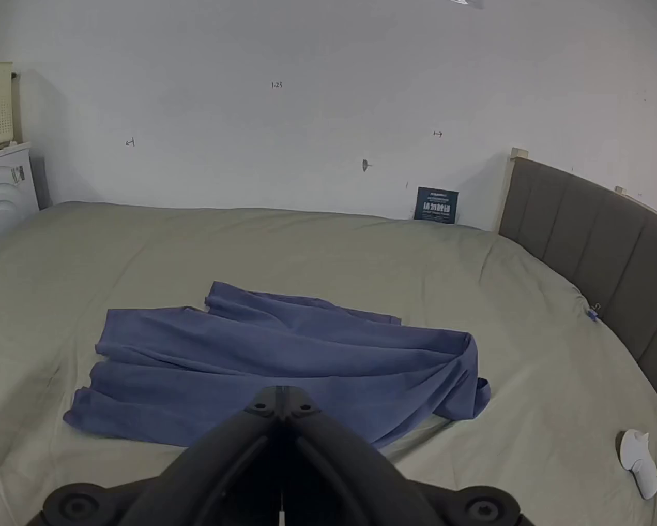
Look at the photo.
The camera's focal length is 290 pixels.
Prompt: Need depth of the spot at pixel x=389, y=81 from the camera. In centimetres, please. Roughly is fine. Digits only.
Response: 92

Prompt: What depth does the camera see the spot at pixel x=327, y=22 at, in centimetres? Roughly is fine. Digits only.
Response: 82

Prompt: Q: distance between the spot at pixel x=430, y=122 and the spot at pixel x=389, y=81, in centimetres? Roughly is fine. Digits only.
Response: 22

